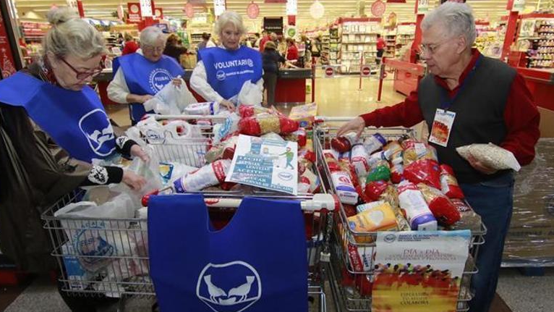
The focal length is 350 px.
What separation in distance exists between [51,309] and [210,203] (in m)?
1.86

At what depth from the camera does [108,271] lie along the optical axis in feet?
4.50

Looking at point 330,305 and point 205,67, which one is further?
point 205,67

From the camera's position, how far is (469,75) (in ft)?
5.11

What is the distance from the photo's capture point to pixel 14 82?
1374 mm

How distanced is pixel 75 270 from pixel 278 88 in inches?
319

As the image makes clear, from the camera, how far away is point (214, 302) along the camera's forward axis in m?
1.12

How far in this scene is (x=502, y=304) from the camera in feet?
7.20

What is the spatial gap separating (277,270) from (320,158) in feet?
2.50

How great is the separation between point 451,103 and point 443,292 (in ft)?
2.87

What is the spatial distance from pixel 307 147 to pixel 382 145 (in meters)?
0.42

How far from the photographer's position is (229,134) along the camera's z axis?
1743mm

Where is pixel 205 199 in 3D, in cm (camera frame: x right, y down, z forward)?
(-23, 14, 111)

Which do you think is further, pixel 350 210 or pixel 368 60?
pixel 368 60

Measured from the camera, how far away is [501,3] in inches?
1051

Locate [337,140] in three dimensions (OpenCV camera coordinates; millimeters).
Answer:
(326, -82, 1853)

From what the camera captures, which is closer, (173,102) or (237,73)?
(173,102)

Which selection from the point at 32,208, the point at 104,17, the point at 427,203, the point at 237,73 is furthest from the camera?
the point at 104,17

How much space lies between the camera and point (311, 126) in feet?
6.66

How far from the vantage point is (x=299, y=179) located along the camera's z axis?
133 centimetres

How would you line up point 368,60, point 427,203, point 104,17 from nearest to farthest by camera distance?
1. point 427,203
2. point 368,60
3. point 104,17

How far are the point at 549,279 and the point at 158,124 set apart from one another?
282 centimetres

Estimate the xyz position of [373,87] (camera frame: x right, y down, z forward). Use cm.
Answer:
(338, -240, 1199)
